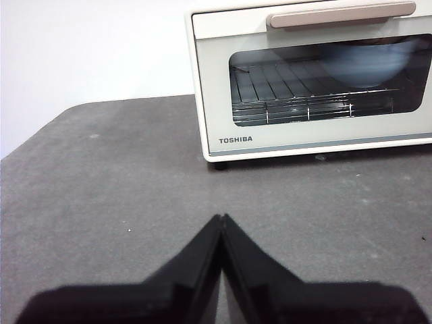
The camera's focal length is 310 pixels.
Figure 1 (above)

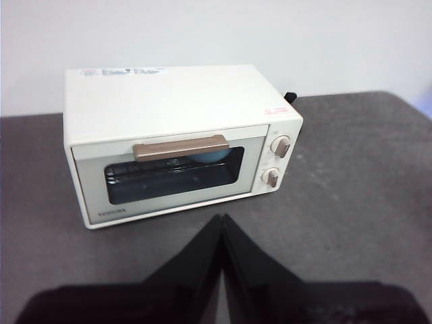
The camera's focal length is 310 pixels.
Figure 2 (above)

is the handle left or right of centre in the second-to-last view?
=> right
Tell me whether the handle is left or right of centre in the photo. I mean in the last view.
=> left
